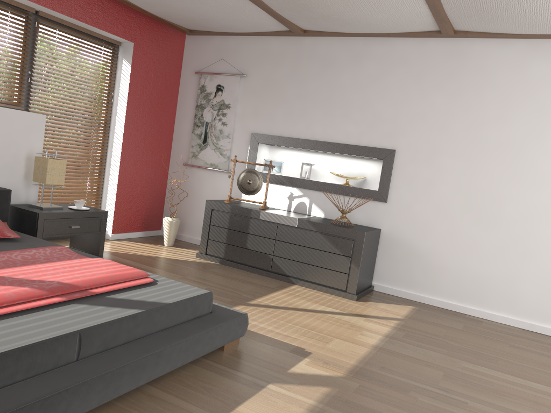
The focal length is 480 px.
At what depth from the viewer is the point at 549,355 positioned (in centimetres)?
344

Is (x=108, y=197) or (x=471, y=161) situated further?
(x=108, y=197)

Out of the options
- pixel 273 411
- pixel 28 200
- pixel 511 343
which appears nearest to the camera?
pixel 273 411

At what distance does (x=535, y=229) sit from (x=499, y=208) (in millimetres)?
322

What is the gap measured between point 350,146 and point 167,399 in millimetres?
3252

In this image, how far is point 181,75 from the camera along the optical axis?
5706 millimetres

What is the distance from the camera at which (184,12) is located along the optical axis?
14.3ft

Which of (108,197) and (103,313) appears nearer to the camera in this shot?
(103,313)

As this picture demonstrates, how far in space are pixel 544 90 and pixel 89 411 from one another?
159 inches

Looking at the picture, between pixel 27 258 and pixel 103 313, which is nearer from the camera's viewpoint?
pixel 103 313

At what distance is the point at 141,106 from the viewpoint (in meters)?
5.23

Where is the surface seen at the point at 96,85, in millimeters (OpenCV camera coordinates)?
(-1862, -1259, 4952)

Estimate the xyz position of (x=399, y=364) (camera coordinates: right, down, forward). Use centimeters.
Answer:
(74, 95, 286)

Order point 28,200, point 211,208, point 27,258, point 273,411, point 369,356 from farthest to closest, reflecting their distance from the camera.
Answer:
point 211,208
point 28,200
point 369,356
point 27,258
point 273,411

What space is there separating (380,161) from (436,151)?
633mm

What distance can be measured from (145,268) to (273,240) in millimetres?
1197

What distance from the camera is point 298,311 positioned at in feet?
11.9

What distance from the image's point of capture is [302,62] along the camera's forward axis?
497cm

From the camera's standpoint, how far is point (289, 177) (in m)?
5.04

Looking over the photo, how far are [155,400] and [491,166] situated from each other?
11.2 ft

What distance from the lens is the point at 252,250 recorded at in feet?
15.2

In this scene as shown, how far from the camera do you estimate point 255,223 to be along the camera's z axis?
461 centimetres

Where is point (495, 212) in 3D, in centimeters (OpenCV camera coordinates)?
(191, 5, 414)
